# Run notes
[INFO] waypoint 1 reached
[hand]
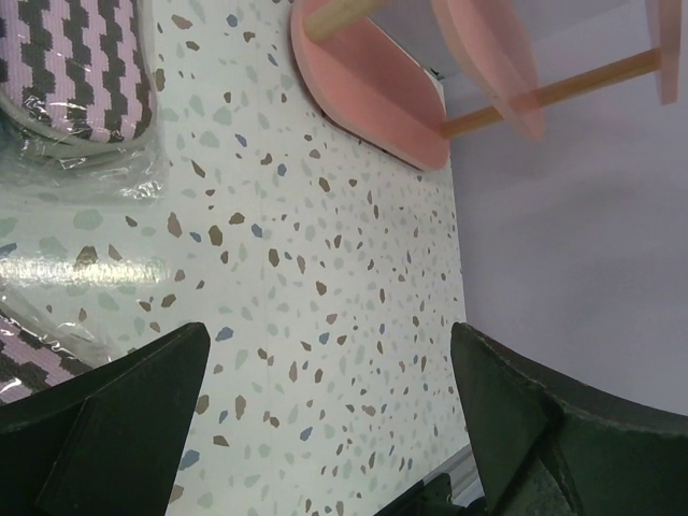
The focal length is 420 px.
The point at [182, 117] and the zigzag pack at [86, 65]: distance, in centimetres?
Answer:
11.4 cm
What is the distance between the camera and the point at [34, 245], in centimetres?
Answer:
26.5 cm
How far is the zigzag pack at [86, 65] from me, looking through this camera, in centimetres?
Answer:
25.1 cm
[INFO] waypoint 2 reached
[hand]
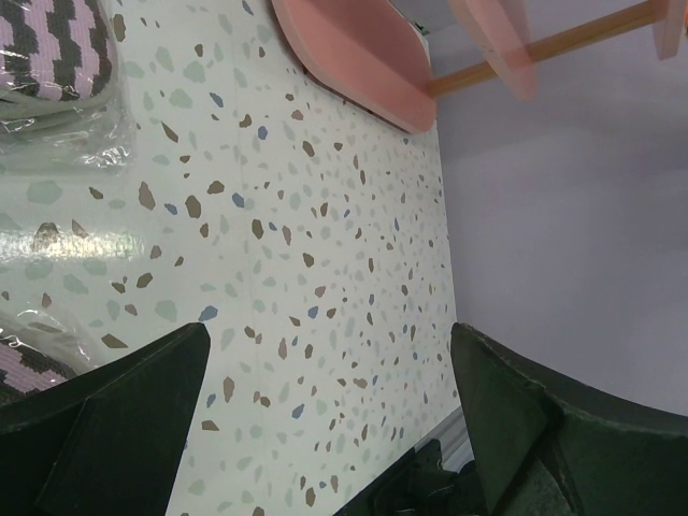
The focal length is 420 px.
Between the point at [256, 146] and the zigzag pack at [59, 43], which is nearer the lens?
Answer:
the zigzag pack at [59, 43]
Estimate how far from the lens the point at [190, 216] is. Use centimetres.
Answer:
33.9 cm
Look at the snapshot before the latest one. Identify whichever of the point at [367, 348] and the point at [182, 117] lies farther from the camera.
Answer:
the point at [367, 348]
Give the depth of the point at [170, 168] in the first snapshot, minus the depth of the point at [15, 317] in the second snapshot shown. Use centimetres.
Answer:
11.2 cm
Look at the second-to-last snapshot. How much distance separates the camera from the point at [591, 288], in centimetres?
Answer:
72.1 cm
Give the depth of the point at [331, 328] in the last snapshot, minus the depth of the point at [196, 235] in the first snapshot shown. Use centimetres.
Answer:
11.7 cm
